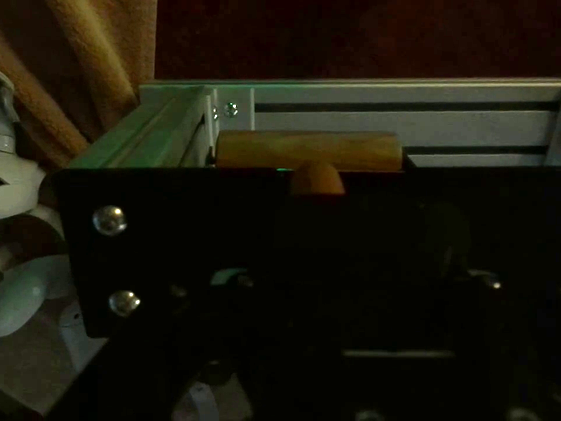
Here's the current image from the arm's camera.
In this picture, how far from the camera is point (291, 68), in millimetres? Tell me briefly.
The camera's distance to point (291, 68) comes out to 401 millimeters.
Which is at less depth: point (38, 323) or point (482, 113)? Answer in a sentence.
In the comparison between point (38, 323) and point (482, 113), the closer to the camera is point (482, 113).
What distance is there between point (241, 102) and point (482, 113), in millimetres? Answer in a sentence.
Measured in 3D, the distance from point (241, 102) to point (482, 113) is 212 millimeters.
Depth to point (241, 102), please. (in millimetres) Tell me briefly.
The depth of point (241, 102) is 367 millimeters.
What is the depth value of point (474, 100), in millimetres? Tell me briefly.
The distance from the camera to point (474, 100) is 384 millimeters.
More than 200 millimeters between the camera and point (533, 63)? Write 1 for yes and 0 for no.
1
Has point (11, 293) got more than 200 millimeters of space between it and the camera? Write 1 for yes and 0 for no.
1
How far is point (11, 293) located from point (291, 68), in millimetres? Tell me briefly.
From point (11, 293) to point (291, 68) it is 326 millimeters.
